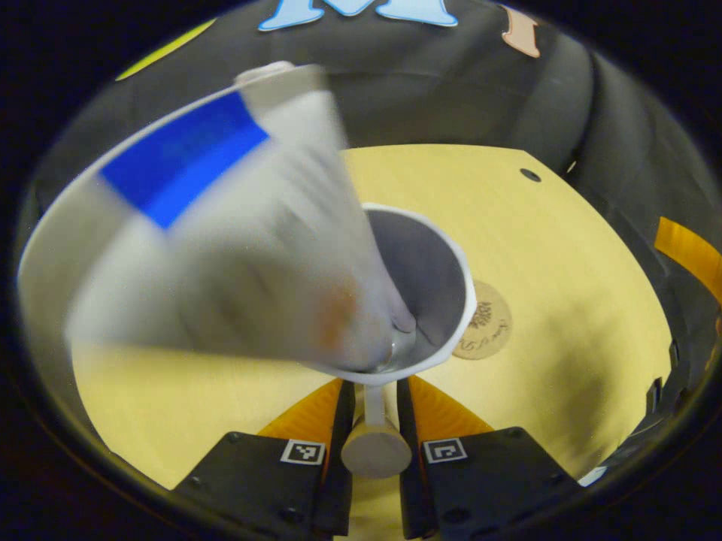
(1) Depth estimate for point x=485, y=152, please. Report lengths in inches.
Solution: 19.6
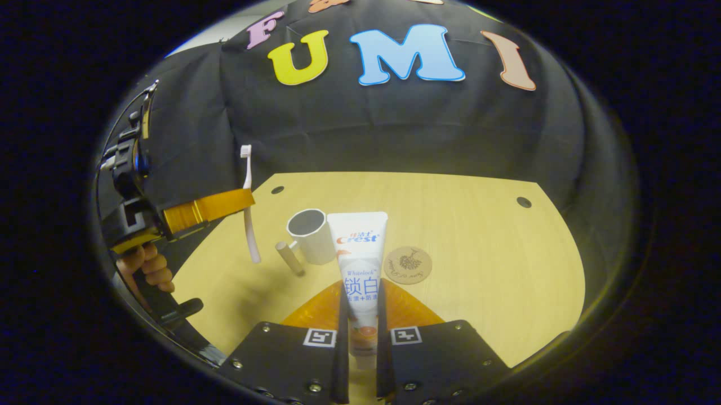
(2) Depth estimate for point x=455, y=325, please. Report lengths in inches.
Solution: 2.4
